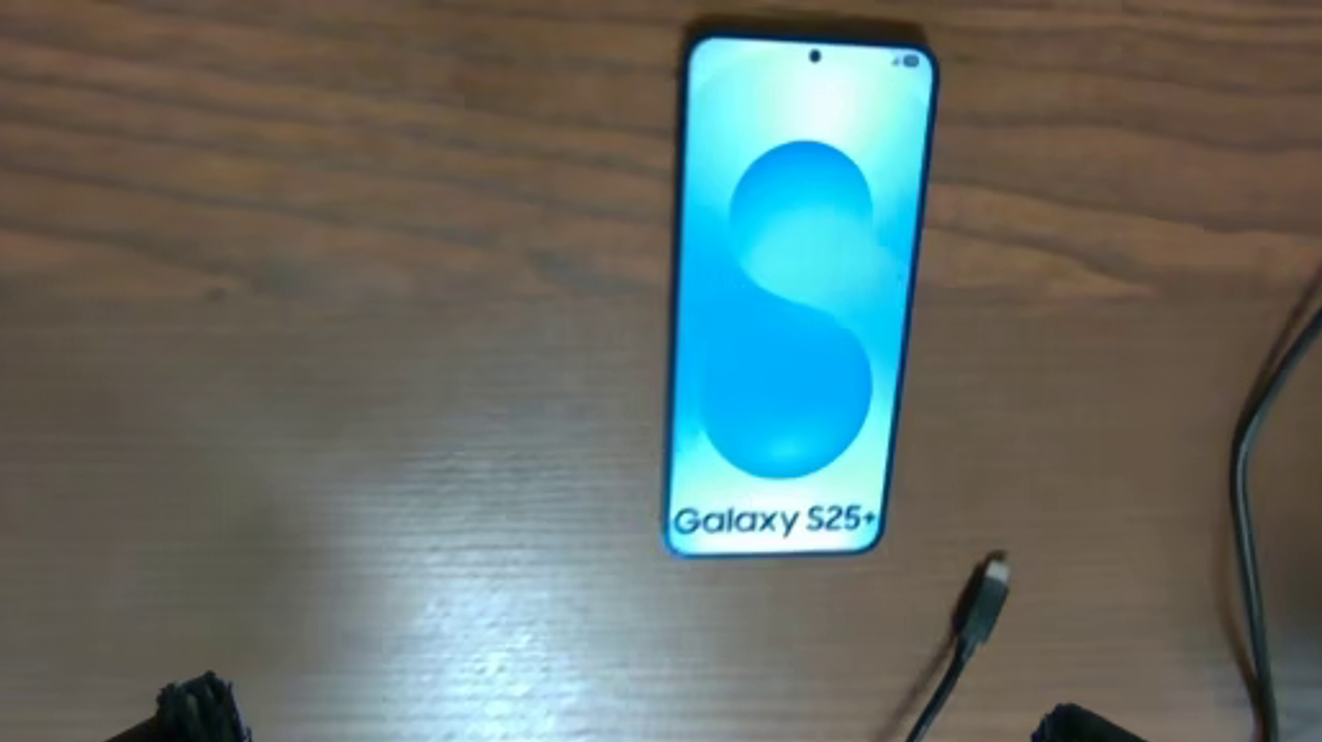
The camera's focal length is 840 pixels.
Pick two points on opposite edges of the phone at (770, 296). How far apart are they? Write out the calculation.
Physical size ≈ 7.4 cm
Edges: (672, 291), (908, 303)
Size in pixels = √((908 − 672)² + (303 − 291)²) = 236 px
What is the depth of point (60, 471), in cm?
24.6
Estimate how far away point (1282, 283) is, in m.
0.28
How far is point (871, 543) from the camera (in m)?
0.28
